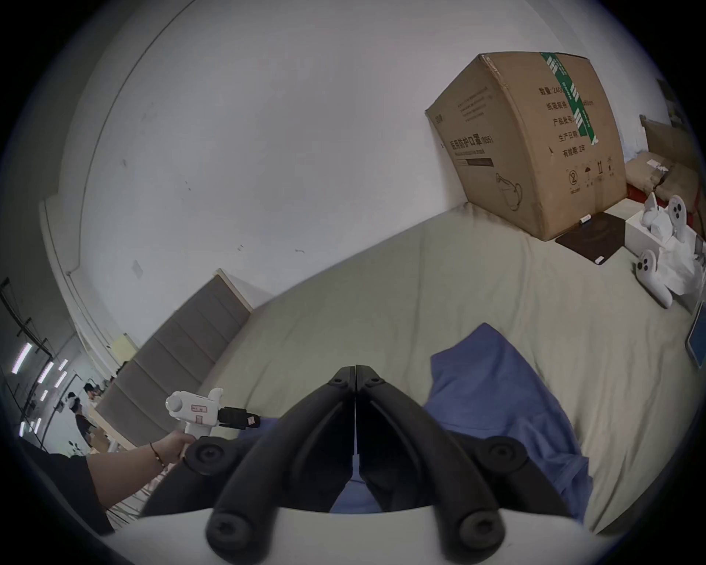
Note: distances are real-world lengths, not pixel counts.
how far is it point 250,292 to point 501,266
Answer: 140.1 centimetres
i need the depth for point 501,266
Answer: 42.9 centimetres
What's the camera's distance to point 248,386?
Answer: 57.8 centimetres
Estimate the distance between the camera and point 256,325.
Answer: 103.8 centimetres
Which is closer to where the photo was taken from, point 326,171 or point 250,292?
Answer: point 326,171
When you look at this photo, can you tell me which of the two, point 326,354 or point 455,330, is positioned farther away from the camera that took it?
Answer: point 326,354
